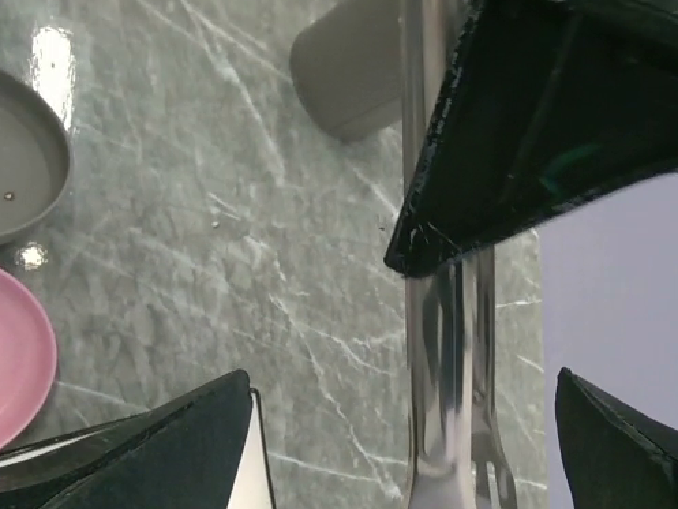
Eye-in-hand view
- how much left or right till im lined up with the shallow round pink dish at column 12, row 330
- 22 cm left
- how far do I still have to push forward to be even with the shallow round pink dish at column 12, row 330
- 10 cm
